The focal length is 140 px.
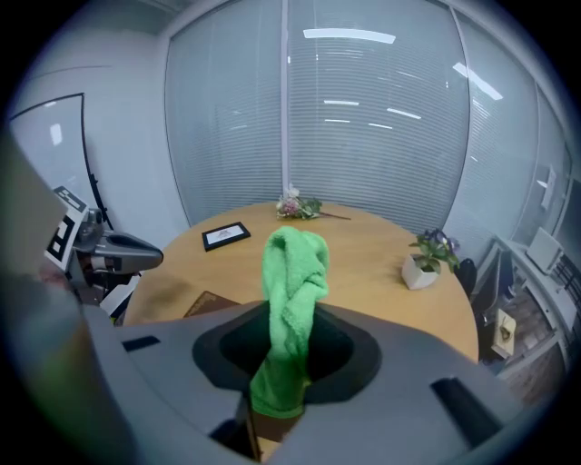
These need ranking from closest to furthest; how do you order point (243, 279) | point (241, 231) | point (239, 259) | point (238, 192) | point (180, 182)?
point (243, 279)
point (239, 259)
point (241, 231)
point (238, 192)
point (180, 182)

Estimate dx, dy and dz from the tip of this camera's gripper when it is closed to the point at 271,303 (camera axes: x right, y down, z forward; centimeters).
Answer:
(-0.8, -0.1, -1.2)

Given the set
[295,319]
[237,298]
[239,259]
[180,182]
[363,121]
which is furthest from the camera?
[180,182]

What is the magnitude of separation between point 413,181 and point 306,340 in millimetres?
929

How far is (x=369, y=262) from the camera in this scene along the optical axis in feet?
1.131

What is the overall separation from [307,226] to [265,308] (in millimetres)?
443

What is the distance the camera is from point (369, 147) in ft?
1.936

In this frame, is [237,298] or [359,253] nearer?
[237,298]

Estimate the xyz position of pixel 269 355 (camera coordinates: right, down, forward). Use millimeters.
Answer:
(-19, 100, 90)

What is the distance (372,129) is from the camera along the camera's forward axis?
53.9 centimetres

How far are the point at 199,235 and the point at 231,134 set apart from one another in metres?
0.686

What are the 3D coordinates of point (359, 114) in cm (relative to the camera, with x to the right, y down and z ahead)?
(33.8, -60.1, 52.1)

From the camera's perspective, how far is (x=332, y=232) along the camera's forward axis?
1.573 ft

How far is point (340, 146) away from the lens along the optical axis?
0.629 meters

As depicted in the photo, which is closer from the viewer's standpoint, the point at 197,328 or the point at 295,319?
the point at 197,328

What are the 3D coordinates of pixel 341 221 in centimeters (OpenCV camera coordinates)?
(21.2, -5.4, 56.4)

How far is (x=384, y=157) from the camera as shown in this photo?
1.941 feet

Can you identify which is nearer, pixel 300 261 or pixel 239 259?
pixel 300 261

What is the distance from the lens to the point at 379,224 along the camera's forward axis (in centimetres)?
54.3

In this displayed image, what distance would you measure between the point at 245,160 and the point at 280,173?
25.1 cm

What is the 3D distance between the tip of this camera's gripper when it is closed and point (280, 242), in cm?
4.7

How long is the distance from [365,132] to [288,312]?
0.834 metres

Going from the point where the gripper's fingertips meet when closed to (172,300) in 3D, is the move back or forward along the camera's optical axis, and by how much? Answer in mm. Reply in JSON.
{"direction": "forward", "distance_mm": 123}

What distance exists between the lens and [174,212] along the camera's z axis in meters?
1.156

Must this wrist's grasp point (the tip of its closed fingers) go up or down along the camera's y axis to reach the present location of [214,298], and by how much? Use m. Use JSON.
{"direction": "down", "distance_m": 0.057}

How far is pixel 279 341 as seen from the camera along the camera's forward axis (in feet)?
0.280

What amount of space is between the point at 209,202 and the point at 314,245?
1.182 meters
